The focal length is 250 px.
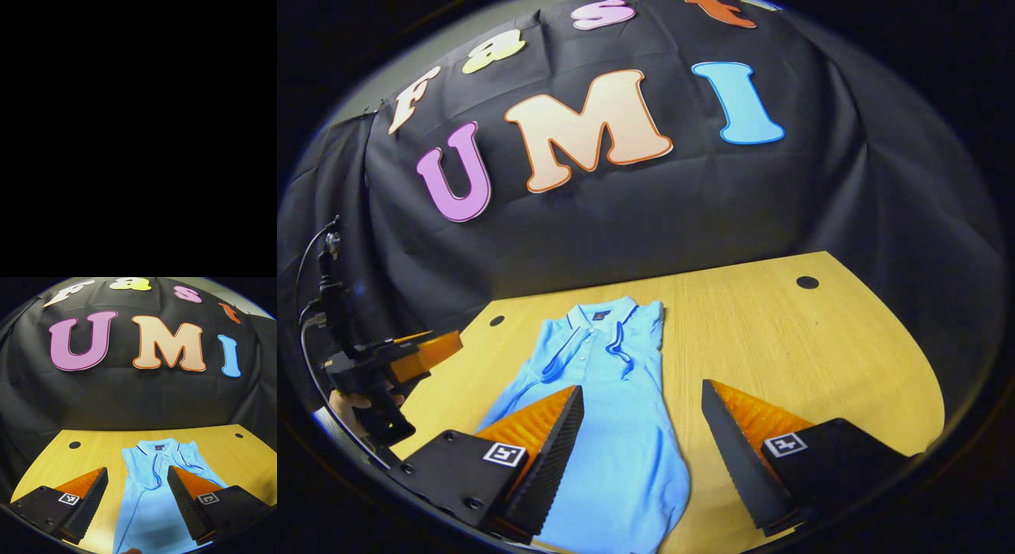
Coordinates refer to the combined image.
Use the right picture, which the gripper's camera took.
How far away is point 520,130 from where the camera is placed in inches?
17.99

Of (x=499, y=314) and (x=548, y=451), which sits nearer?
(x=548, y=451)

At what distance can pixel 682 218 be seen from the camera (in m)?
0.580

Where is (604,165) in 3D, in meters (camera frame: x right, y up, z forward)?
(-0.096, 0.299, 0.518)

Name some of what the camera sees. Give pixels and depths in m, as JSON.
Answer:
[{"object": "shirt", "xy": [608, 369], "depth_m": 0.387}]

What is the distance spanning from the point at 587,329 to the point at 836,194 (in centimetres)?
78.7

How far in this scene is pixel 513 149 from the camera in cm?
48.4

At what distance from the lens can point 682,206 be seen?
564 millimetres

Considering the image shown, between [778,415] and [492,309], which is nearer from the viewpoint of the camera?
[778,415]

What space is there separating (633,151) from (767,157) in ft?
1.087

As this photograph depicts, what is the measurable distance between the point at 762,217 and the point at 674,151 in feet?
0.943

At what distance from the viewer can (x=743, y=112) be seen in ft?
1.439

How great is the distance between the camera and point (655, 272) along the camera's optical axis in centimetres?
65.5

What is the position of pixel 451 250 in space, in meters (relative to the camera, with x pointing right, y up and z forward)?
(-0.590, 0.097, 0.574)

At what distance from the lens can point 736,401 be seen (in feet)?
0.363

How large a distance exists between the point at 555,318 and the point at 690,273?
0.359m

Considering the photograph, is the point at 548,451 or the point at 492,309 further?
the point at 492,309

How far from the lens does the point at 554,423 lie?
0.300 ft
